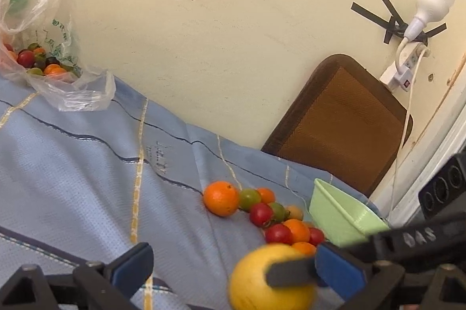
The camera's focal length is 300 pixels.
Before I do anything, I need to know how wide the orange at (221, 198) is. Answer in a sentence.
It's about 3.7 centimeters across.
Tell me how far into the scene the large yellow fruit sits, measured from the camera. Tell me briefly.
18.0 centimeters or so.
Given the blue cloth and the orange at (221, 198), return the one closer to the camera. Answer in a sentence.
The blue cloth is the nearer one.
